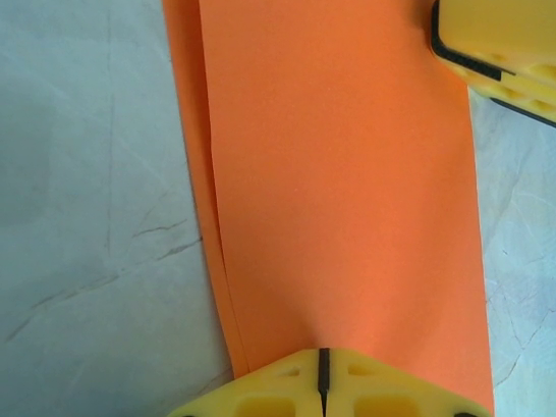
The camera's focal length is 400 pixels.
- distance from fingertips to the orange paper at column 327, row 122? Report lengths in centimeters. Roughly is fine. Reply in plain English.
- The orange paper is located 6 cm from the end effector's fingertips.
